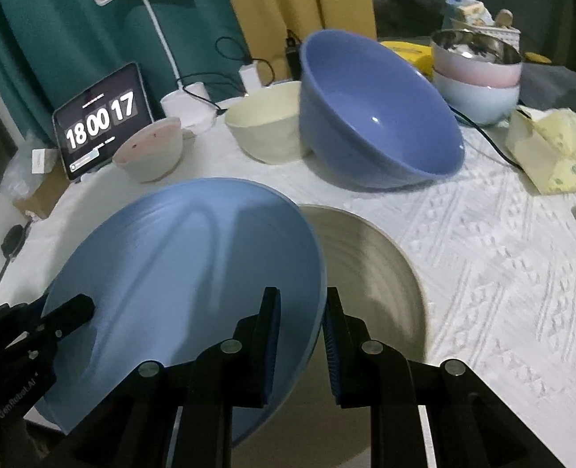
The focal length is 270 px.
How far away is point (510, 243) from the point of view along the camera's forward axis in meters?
0.162

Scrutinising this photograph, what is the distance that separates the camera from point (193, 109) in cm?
43.7

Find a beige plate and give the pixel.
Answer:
[374, 270]

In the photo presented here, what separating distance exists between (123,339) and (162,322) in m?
0.032

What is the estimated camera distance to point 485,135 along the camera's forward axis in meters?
0.210

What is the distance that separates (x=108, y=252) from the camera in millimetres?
177

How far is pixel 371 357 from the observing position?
0.234ft

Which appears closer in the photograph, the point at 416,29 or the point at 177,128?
the point at 177,128

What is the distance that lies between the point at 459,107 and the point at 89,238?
15.23 inches

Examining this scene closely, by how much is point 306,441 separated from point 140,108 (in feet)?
1.866

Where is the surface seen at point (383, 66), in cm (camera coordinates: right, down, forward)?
(9.4, -16.8, 22.4)

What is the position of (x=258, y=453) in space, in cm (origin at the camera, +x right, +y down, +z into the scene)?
(-1.9, 13.3, 12.5)

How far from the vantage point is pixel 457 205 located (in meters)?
0.202

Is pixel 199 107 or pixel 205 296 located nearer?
pixel 205 296

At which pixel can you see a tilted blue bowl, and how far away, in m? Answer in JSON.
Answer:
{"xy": [374, 111], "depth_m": 0.248}

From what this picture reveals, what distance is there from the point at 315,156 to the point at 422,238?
159mm

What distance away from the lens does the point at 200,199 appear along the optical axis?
195 millimetres

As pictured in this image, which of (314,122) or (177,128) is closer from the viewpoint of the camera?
(314,122)

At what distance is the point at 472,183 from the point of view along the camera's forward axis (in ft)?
0.691
